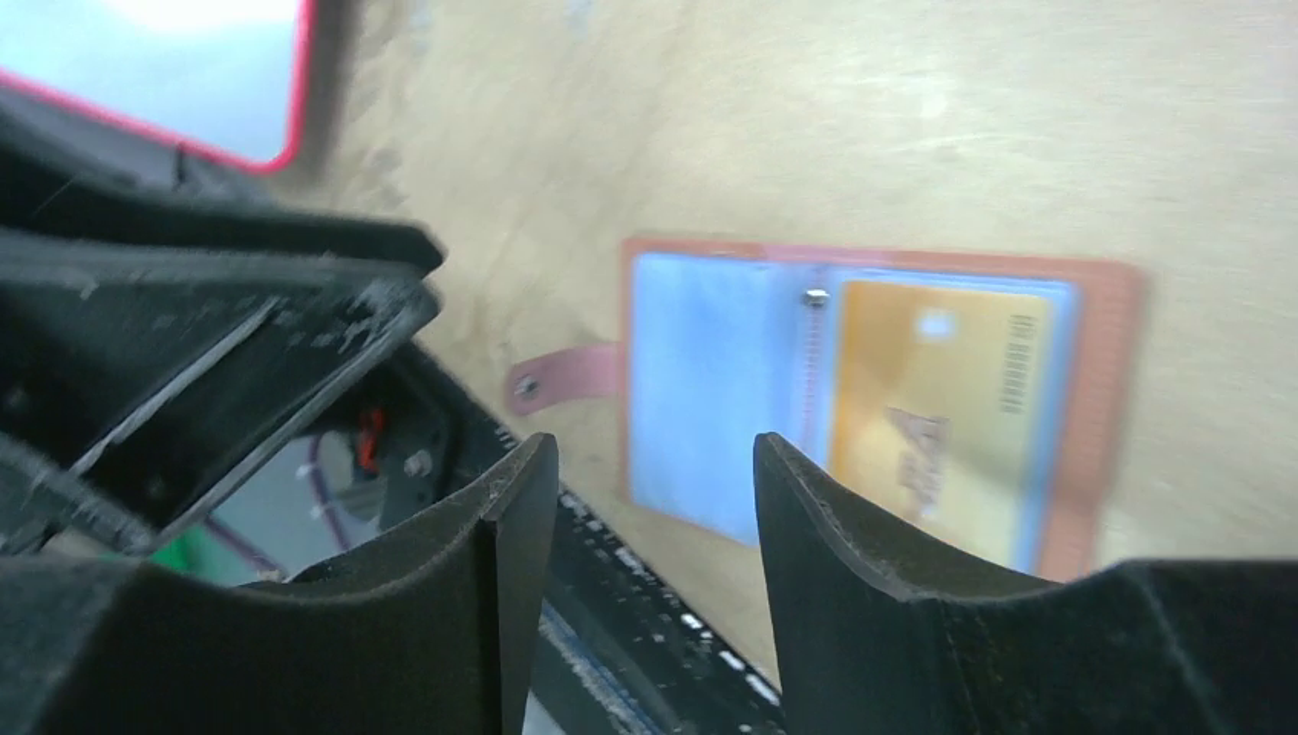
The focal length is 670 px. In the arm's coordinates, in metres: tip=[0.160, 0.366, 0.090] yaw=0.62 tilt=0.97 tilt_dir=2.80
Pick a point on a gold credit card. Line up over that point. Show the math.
Gold credit card: pixel (943, 348)
Going straight down, the gripper lands at: (810, 398)
Error right in the picture: about 0.039 m
Error up in the picture: about 0.018 m
Picture right, in the arm's axes = (cos(yaw), sin(yaw)) = (cos(0.62), sin(0.62)) = (0.814, 0.581)
Picture up, in the arm's axes = (-sin(yaw), cos(yaw)) = (-0.581, 0.814)
Move = error right * picture right + error up * picture up = 0.039 * (0.814, 0.581) + 0.018 * (-0.581, 0.814) = (0.021, 0.037) m
Goal = tip + move = (0.160, 0.366) + (0.021, 0.037) = (0.181, 0.403) m
Length of the move = sqrt(0.021^2 + 0.037^2) = 0.043 m
Lined up already (within 0.02 m)? 0.043 >= 0.02, so no
